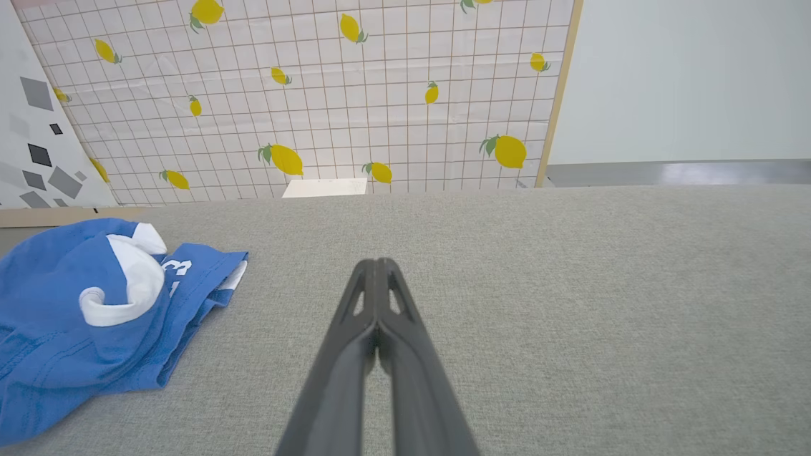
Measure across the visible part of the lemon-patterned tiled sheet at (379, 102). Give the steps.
True size ≈ 124.7 cm
Edge pixels: (61, 102), (552, 102)
Size in pixels = 552 − 61 = 491 px
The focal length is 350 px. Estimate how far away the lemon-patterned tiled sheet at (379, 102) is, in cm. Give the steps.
Distance = focal length × true size ÷ size in pixels = 350 × 124.7 ÷ 491 = 88.9 cm
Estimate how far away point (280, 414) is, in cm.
22.0
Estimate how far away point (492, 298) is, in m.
0.277
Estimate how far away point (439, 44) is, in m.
0.758
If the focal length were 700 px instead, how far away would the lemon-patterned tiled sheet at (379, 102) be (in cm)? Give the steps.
Distance = focal length × true size ÷ size in pixels = 700 × 124.7 ÷ 491 = 177.8 cm
